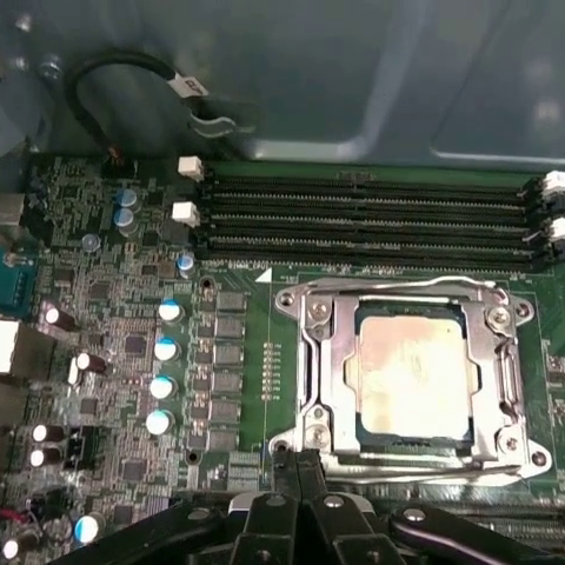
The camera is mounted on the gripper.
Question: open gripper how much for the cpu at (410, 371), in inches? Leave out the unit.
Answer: 1.8

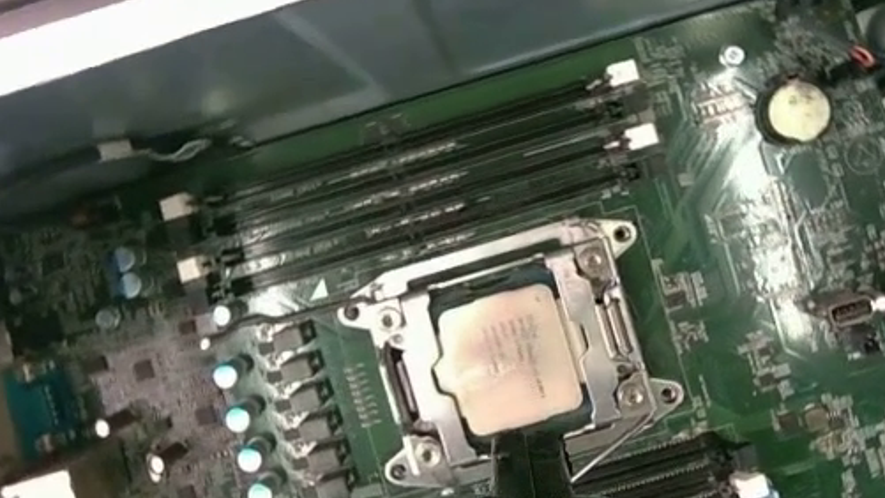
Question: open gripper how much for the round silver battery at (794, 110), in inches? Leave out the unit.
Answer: 0.9

